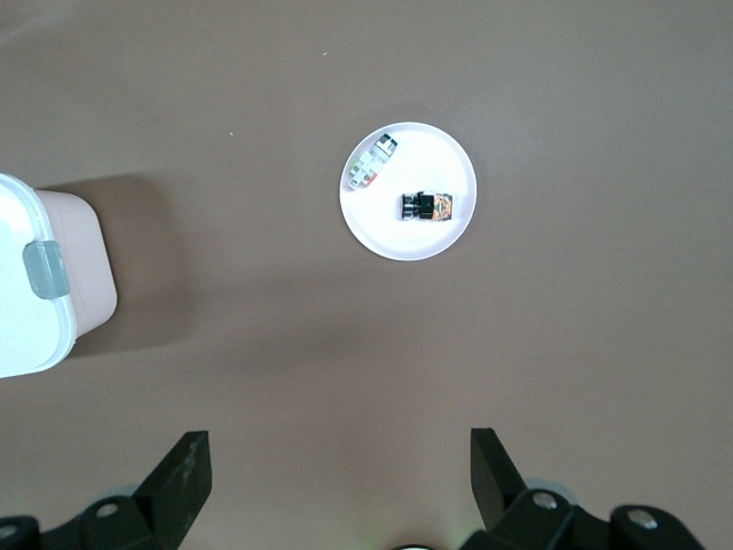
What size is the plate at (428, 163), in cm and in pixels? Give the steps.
True span ≈ 18.5 cm
Edges: (408, 122), (408, 260)
Apparent span = 260 - 122 = 138 px
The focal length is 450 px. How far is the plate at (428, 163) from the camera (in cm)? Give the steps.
Distance = focal length * true span / apparent span = 450 * 18.5 / 138 = 60.3 cm
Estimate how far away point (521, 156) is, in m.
0.598
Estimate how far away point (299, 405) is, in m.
0.680
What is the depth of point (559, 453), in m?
0.670
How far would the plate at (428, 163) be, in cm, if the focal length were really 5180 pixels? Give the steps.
Distance = focal length * true span / apparent span = 5180 * 18.5 / 138 = 694.4 cm
